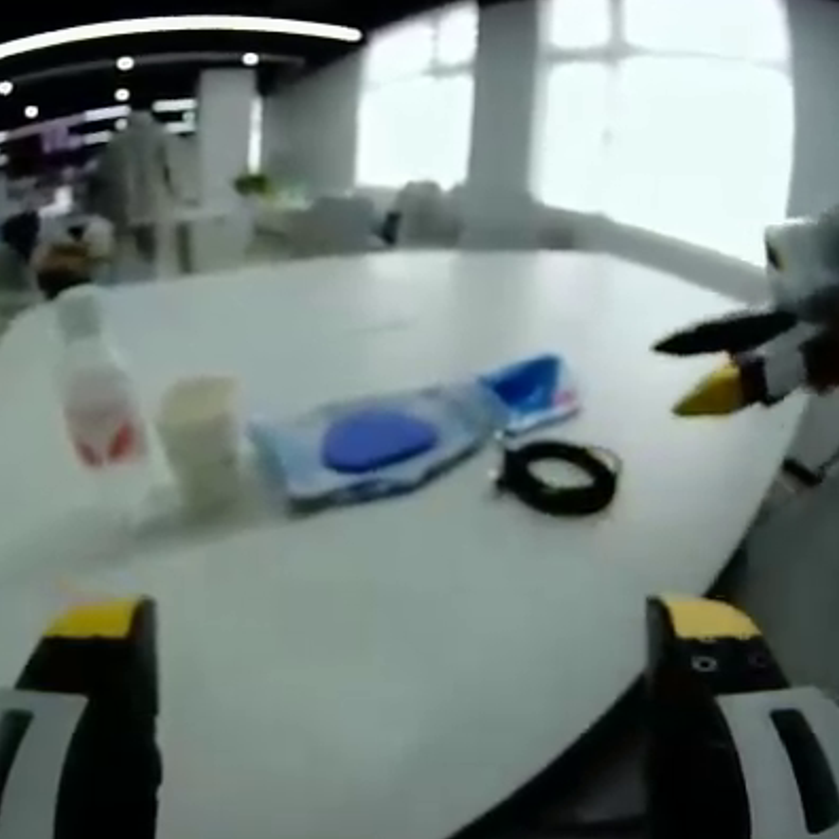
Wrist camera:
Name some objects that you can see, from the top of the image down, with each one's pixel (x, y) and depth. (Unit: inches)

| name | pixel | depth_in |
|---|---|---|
| green potted plant | [248, 185] | 125.8 |
| clear plastic bottle | [106, 426] | 9.8 |
| beige paper cup | [198, 431] | 11.2 |
| blue wet wipes pack | [356, 450] | 15.1 |
| black cable coil | [515, 475] | 14.6 |

